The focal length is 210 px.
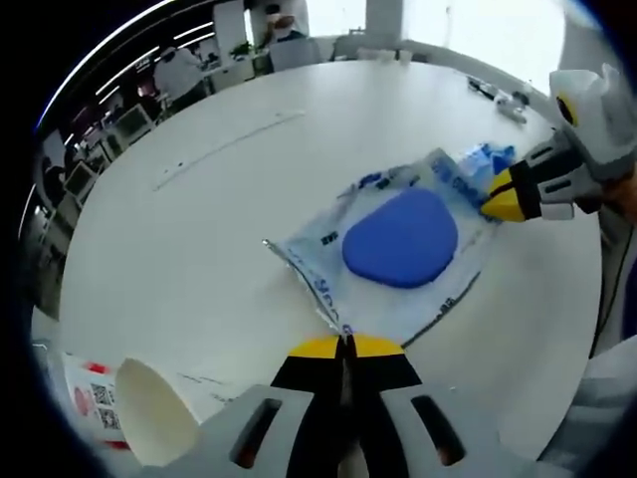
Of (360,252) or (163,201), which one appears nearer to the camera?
(360,252)

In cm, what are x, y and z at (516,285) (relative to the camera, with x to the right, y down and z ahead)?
(16.4, 3.7, 14.3)

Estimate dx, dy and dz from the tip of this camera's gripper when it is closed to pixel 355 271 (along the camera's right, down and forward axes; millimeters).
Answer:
(14, -33, 23)

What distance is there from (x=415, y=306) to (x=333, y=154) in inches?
7.66

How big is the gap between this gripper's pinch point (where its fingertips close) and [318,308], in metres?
0.016

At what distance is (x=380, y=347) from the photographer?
89mm

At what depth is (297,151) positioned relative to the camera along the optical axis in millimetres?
249

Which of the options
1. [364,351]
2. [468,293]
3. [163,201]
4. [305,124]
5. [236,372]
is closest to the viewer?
[364,351]

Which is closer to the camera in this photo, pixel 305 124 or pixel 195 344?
pixel 195 344

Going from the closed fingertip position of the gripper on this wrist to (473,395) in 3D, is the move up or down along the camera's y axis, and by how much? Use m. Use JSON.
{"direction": "down", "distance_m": 0.057}

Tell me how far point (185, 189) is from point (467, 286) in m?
0.342

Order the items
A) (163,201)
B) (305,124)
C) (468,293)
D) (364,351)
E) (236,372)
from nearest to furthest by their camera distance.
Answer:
(364,351), (236,372), (468,293), (163,201), (305,124)

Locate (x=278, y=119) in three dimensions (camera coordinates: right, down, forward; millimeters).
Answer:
(-108, -221, 313)

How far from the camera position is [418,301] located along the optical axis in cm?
13.7

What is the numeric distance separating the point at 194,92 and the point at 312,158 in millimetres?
2536

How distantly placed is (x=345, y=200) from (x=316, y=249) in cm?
5.7

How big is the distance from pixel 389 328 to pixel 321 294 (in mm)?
49

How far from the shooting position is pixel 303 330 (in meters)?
0.134

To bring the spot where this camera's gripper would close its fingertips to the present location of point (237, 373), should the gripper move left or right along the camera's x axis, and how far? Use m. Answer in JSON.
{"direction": "left", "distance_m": 0.069}

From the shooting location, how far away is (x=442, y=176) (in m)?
0.198

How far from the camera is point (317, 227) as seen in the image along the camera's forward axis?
163 mm

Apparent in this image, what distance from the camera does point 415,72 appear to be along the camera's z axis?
0.630 meters

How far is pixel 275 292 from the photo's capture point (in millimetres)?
150

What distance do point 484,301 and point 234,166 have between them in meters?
0.314

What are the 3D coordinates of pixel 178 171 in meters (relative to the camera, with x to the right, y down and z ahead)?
(-0.262, -0.120, 0.254)

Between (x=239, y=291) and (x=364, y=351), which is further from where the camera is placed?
(x=239, y=291)

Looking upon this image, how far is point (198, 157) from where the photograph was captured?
0.268 m
